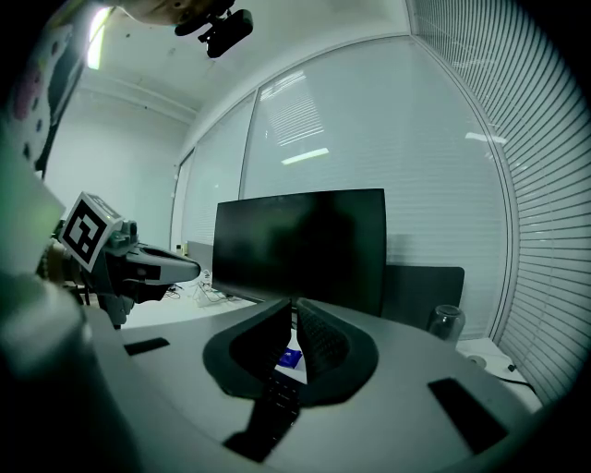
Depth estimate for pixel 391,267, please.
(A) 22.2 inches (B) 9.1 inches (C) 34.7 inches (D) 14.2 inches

D

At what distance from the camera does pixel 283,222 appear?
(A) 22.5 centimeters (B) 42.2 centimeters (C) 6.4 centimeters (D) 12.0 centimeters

B

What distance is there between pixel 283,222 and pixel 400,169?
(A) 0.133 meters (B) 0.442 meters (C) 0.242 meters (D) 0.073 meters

B

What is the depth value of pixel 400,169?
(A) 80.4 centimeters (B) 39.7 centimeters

B

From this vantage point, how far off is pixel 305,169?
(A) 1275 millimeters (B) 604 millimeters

B

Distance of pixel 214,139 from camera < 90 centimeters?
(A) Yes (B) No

B

